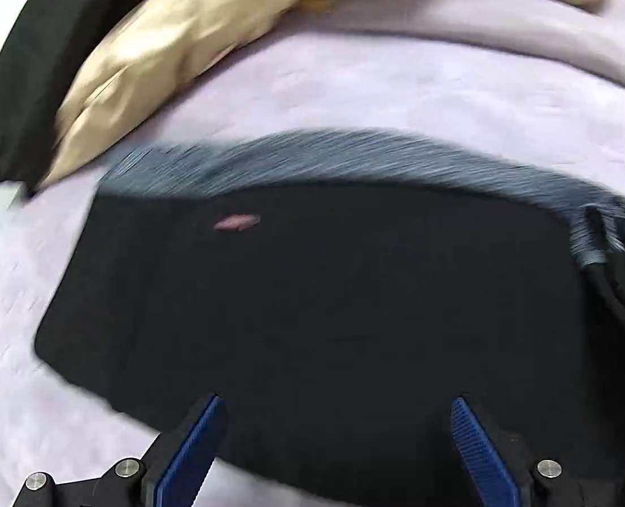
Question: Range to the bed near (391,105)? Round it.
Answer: 25 centimetres

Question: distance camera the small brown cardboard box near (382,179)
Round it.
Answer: No small brown cardboard box visible

